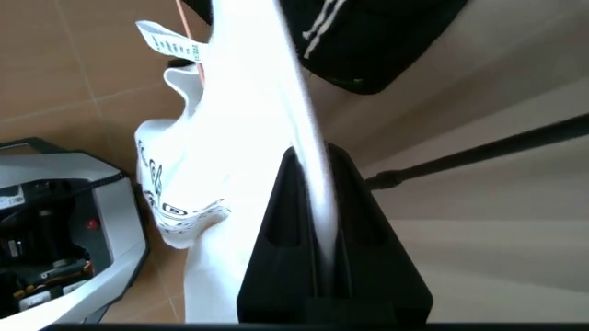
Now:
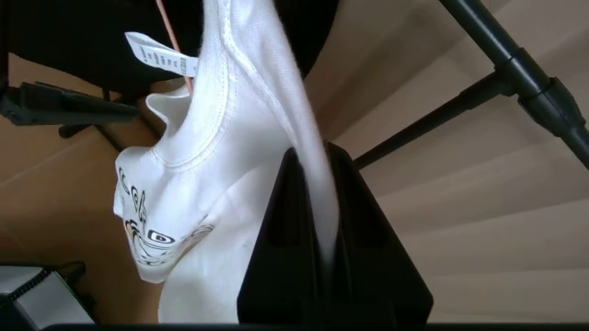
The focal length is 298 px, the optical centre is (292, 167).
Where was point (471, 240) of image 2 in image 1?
[540, 308]
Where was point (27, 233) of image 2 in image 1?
[118, 140]
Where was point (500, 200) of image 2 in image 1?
out of view
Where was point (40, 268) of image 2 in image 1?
[118, 171]
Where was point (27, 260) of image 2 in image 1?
[111, 161]
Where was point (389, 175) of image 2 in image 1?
[465, 201]
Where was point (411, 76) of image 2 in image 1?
[535, 96]
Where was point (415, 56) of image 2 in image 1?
[549, 73]
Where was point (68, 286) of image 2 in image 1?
[133, 194]
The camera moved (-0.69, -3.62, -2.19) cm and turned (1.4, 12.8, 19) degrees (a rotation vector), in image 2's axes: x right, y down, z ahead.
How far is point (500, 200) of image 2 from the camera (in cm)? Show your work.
Match in image 1: out of view, so can't triangulate
Estimated depth: about 68.3 cm
